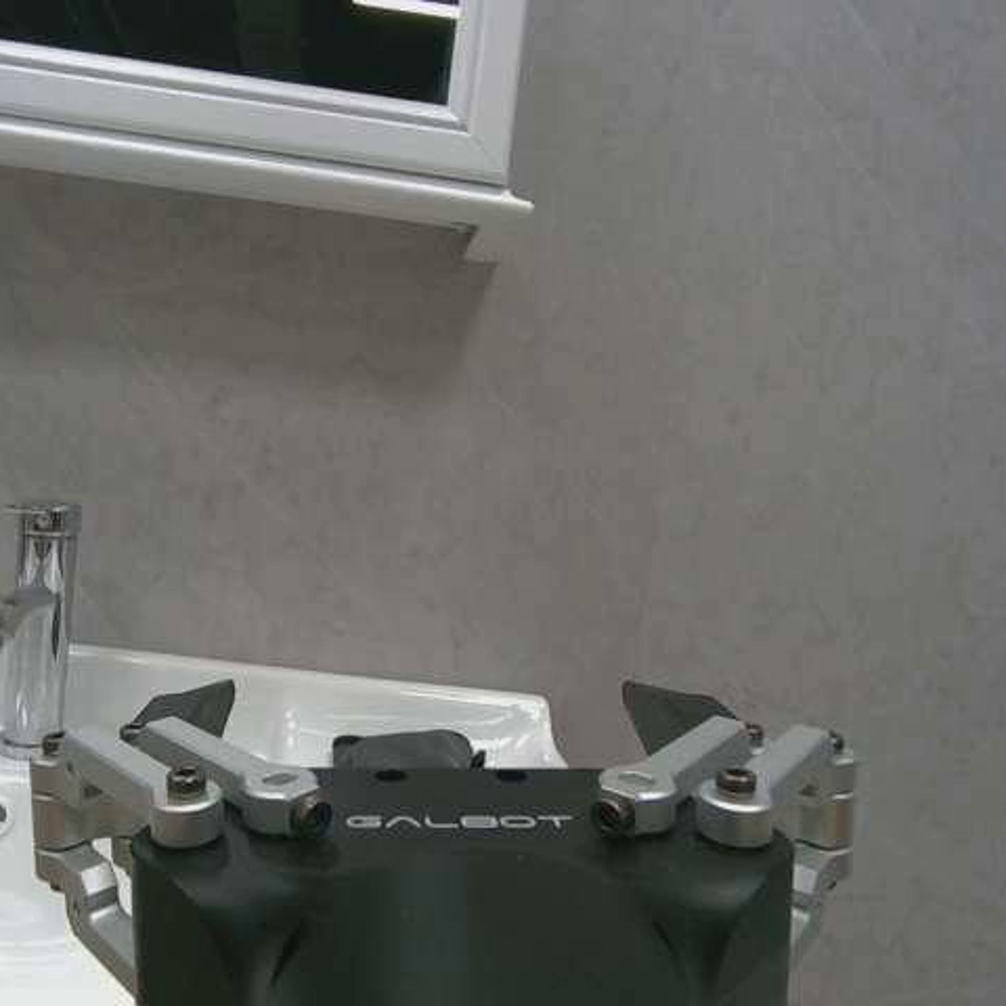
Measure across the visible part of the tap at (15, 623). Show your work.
True size: about 18.4 cm
Endpoints: (4, 754), (26, 503)
Size in the image = sqrt((26 - 4)^2 + (754 - 503)^2) = 252 px
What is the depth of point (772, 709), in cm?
69.8
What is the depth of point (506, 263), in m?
0.674
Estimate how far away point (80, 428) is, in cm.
66.2
